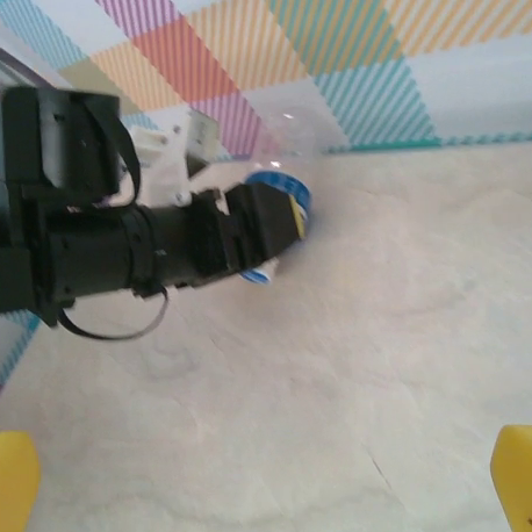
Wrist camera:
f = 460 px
The plastic bottle: still ahead of the fingertips after they advance 67 cm in the direction they face? no
Sideways adjustment for the plastic bottle? 2.9 cm to the right
